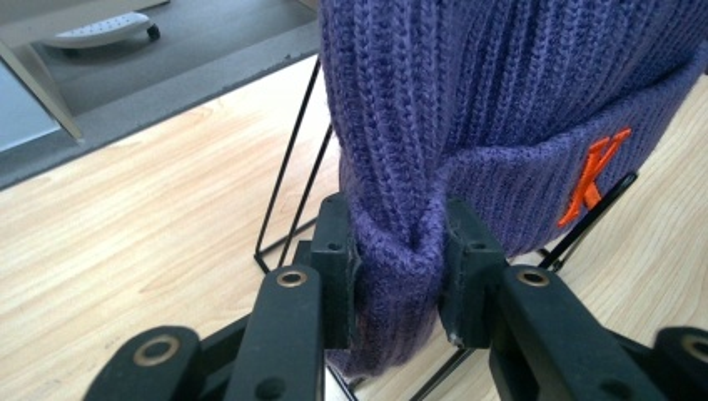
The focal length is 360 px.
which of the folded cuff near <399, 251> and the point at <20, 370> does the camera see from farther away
The point at <20, 370>

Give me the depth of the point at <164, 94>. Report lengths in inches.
53.5 in

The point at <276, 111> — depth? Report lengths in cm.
40.5 cm

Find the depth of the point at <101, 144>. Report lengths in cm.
120.5 cm

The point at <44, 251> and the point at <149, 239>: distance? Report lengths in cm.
8.6 cm

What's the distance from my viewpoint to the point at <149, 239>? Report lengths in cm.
30.8 cm

